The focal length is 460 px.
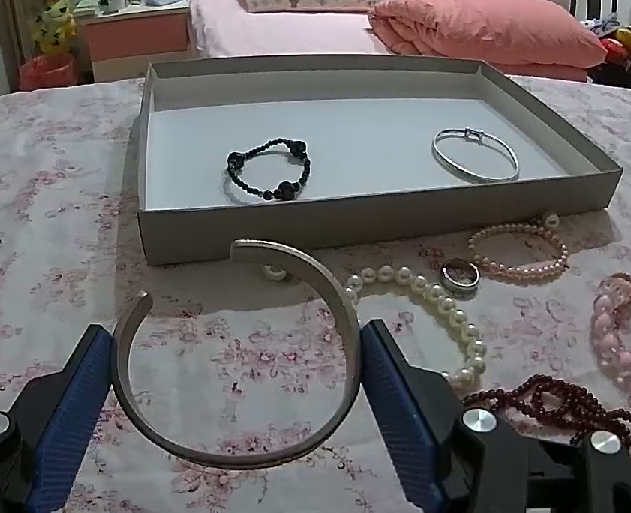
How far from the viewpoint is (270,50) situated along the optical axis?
130.7 centimetres

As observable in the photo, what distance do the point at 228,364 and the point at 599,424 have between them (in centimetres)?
16.9

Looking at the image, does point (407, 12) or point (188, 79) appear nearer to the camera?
point (188, 79)

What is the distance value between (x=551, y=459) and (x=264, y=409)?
11.9 centimetres

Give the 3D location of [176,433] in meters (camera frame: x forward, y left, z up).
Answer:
(0.159, 0.049, -0.067)

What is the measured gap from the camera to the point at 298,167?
11.68 inches

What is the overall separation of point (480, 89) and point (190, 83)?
0.912 ft

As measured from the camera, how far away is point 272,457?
109mm

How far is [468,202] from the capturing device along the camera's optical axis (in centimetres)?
24.6

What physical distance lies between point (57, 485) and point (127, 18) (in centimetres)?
196.6

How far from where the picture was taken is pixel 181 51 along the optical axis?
1.76 meters

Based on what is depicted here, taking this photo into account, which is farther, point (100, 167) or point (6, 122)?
point (6, 122)

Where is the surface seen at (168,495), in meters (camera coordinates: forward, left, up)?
(0.141, 0.047, -0.085)

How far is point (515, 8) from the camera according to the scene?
1.19 m

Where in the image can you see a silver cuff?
[238, 446]

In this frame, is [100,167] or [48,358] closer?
[48,358]

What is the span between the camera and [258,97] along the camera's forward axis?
1.193ft

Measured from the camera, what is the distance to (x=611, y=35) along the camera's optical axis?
1.87 m
